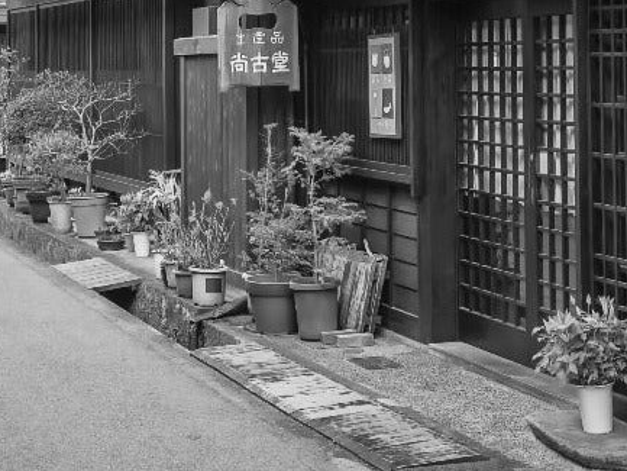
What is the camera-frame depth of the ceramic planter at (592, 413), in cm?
818.8
